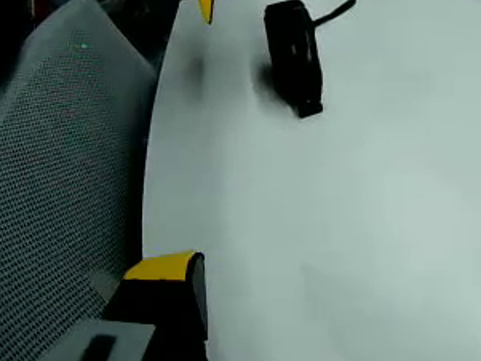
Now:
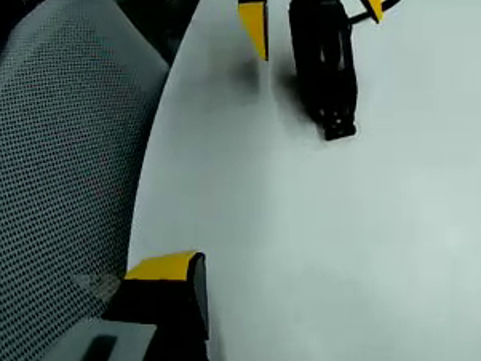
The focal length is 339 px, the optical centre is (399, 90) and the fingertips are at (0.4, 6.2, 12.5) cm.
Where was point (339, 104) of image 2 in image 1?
[309, 93]
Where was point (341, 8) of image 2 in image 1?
[306, 12]
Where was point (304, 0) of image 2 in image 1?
[276, 7]
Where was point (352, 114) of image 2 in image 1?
[321, 97]
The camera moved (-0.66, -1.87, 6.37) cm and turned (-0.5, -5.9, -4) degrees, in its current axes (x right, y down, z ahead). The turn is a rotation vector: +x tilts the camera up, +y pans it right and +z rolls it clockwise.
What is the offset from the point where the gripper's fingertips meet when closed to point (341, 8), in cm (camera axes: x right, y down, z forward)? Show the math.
In image 1: (306, 12)
Lens distortion: small
Without the rotation = (306, 12) rotated by (0.5, 5.9, 4) degrees = (348, 6)
Disparity in x = 348 - 341 = 7 px, too small to triangulate
Depth by eye: about 25.5 cm
Right of the camera: about -4.5 cm
Down from the camera: about -6.4 cm
From the fingertips = (right, down, depth) - fingertips = (-4.5, -6.4, 25.5) - (0.4, 6.2, 12.5) = (-4.9, -12.6, 13.0) cm
Between the fingers? no
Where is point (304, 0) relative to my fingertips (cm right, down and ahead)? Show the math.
In image 1: (276, 7)
Lens distortion: too large to triangulate
Depth by eye: about 26.1 cm
Right of the camera: about -7.7 cm
Down from the camera: about -7.3 cm
From the fingertips = (right, down, depth) - fingertips = (-7.7, -7.3, 26.1) - (0.4, 6.2, 12.5) = (-8.1, -13.5, 13.6) cm
Between the fingers? no
